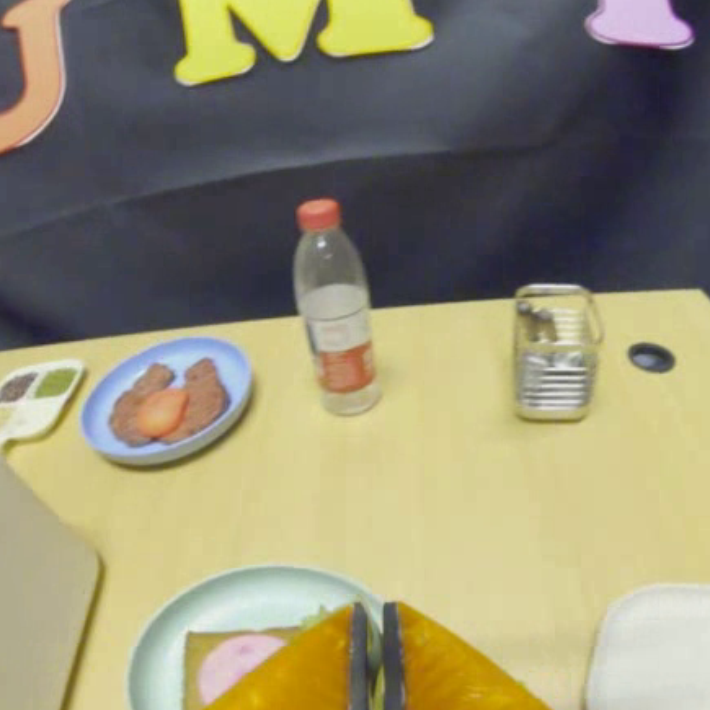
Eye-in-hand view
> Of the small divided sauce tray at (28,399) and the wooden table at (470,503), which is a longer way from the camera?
the small divided sauce tray
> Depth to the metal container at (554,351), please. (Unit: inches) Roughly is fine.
18 inches
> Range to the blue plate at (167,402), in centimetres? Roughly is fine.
52 centimetres
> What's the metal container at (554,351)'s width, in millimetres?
75 millimetres
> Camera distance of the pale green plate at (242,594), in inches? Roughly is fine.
13 inches
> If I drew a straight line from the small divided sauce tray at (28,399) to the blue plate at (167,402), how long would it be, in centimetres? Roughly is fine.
24 centimetres
